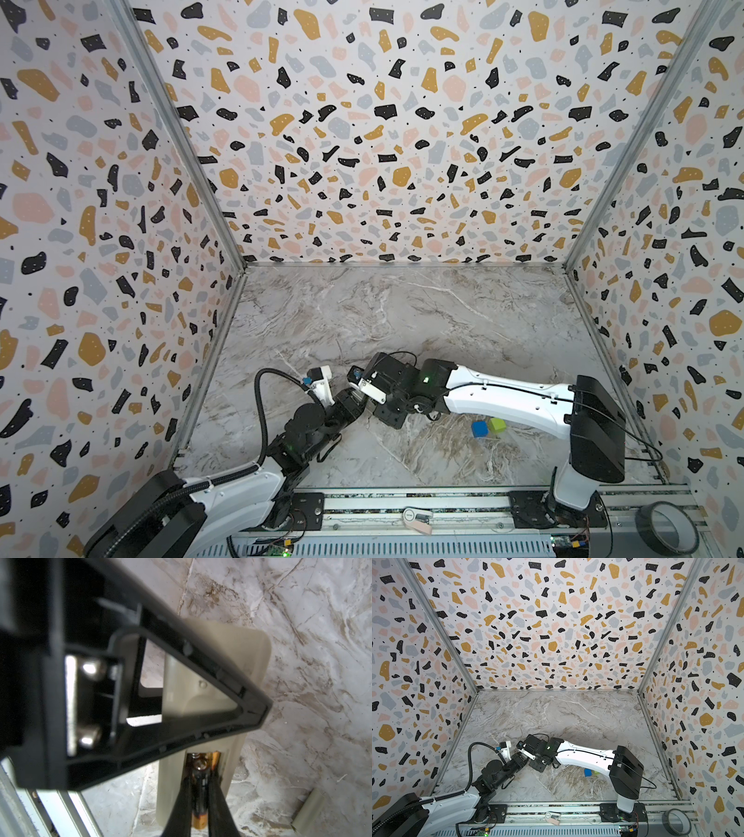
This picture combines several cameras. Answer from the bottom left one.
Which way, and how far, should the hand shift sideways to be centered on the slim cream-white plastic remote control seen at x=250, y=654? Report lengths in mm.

Right: 22 mm

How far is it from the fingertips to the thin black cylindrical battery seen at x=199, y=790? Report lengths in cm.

Approximately 1.0 cm

